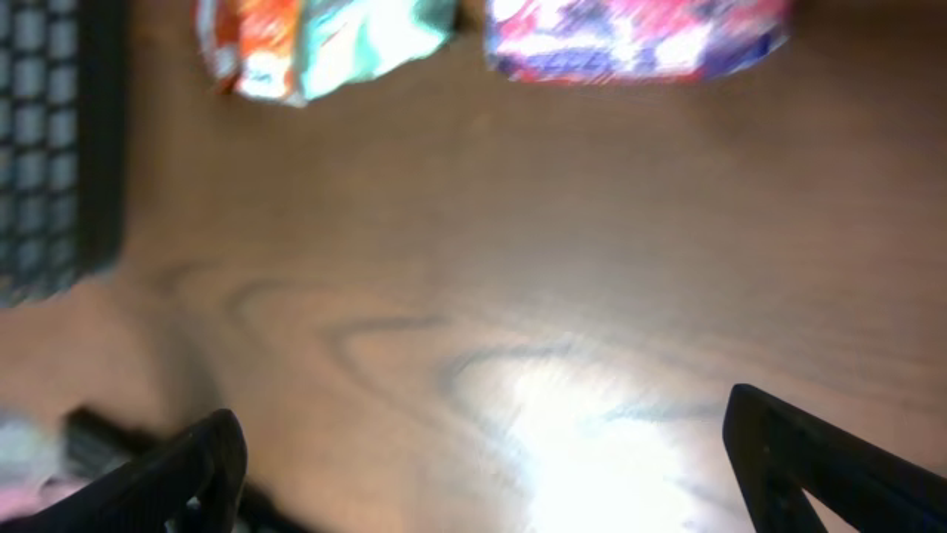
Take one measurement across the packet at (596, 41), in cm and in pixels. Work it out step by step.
True span ≈ 12.4 cm
Edge pixels: (487, 41), (783, 41)
Span in pixels = 783 − 487 = 296 px
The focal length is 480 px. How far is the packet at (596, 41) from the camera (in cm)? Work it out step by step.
Depth = focal length × true span / span in pixels = 480 × 12.4 / 296 = 20.1 cm
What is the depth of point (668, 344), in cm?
25.5
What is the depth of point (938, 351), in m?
0.207
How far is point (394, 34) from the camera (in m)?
0.271
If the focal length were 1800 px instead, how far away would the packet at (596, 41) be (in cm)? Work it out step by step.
Depth = focal length × true span / span in pixels = 1800 × 12.4 / 296 = 75.4 cm
